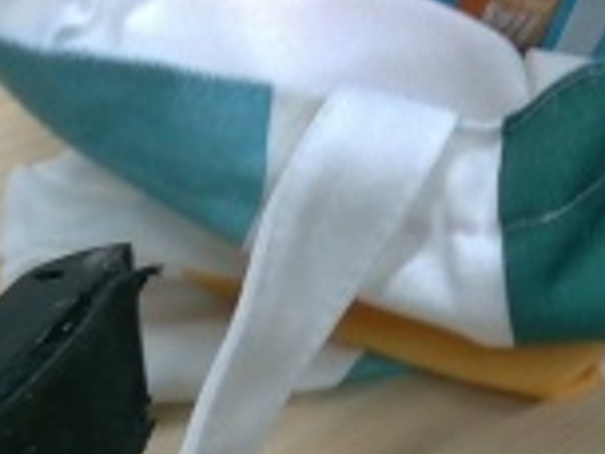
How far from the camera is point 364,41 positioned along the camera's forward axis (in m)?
0.19

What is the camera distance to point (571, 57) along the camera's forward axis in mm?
202

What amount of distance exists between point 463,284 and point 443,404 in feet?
0.20

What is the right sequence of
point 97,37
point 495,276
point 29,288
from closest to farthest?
point 29,288
point 495,276
point 97,37

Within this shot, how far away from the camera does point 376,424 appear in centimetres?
20.4

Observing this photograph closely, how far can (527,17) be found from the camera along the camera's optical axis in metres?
0.20

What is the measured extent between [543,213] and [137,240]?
0.314ft

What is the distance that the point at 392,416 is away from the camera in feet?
0.67

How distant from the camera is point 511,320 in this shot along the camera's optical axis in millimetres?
160

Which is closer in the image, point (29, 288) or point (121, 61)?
point (29, 288)

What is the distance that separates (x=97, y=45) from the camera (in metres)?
0.21

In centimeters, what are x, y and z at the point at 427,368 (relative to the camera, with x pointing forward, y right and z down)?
(20.4, 3.0, 3.4)

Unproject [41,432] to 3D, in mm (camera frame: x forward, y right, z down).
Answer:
(79, -23, 18)

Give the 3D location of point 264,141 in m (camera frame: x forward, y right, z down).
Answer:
(0.160, -0.006, -0.016)

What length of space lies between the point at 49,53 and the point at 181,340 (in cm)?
7.4

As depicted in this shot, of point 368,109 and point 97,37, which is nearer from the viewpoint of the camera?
point 368,109

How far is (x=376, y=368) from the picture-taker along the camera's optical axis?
0.21 m

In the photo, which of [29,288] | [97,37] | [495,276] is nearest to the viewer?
[29,288]

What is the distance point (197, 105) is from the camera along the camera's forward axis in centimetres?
16.1
